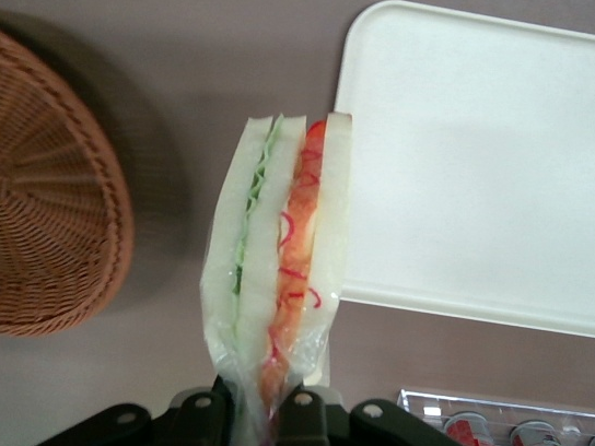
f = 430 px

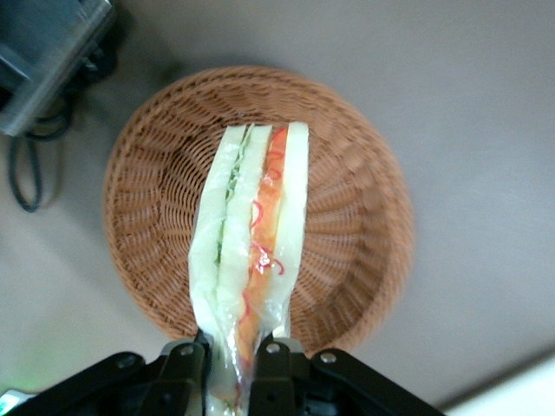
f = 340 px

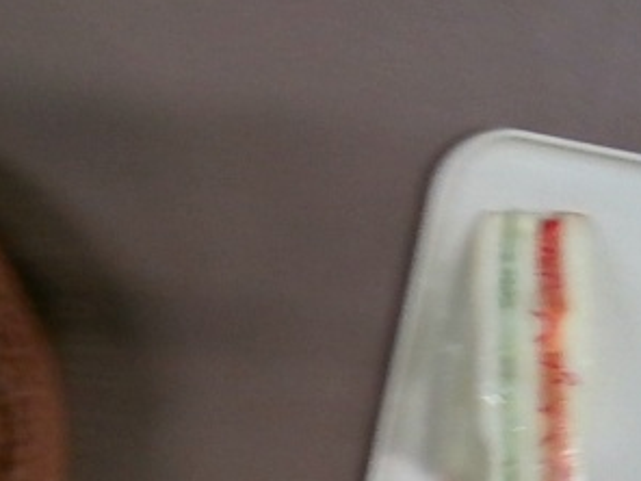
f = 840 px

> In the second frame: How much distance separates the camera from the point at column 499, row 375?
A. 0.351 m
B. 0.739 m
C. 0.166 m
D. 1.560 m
A.
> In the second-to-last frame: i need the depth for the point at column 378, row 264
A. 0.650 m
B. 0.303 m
B.
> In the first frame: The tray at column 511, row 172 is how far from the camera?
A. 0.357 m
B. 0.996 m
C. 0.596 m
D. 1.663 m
A.
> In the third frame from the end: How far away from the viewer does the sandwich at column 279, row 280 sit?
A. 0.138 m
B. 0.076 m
A.
